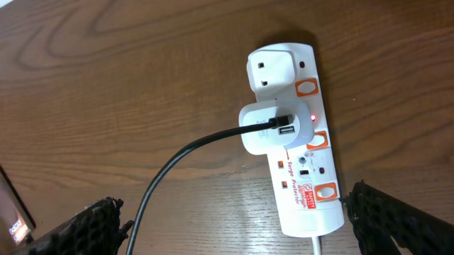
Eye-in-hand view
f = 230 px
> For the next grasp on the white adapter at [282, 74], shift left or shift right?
right
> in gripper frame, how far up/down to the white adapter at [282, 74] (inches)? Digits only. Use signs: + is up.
0.9
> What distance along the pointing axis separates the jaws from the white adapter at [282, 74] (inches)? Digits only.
6.4
